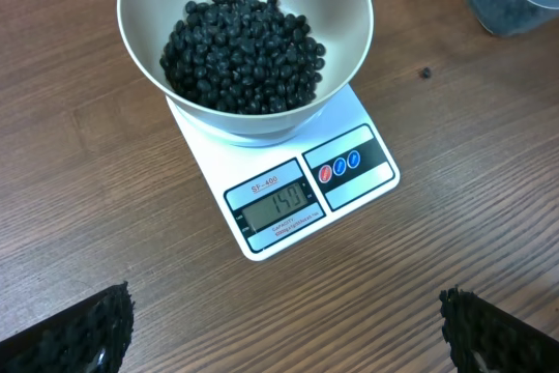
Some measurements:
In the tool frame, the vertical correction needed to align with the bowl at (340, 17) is 3.0 inches up.
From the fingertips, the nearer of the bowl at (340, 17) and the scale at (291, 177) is the scale.
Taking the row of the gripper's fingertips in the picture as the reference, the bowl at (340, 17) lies above it.
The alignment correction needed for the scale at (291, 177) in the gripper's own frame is 0.2 inches to the left and 1.7 inches down.
